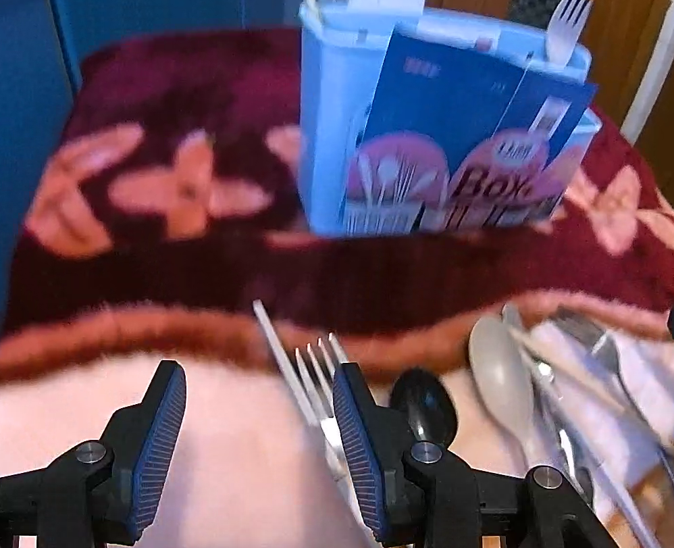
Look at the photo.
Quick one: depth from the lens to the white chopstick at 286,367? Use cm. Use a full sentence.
The white chopstick at 286,367 has a depth from the camera of 17cm.

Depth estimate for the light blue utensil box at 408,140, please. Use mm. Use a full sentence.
The light blue utensil box at 408,140 has a depth from the camera of 185mm.

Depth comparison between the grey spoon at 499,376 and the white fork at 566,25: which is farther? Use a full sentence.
As for the grey spoon at 499,376 and the white fork at 566,25, the farther away is the white fork.

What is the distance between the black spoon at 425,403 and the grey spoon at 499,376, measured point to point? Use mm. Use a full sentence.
The vector from the black spoon at 425,403 to the grey spoon at 499,376 has a length of 43mm.

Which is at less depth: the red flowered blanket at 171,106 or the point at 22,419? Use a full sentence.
The nearer to the camera, of the red flowered blanket at 171,106 and the point at 22,419, is the point at 22,419.

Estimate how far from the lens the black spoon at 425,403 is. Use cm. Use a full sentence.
Looking through the camera, the black spoon at 425,403 is about 17cm away.

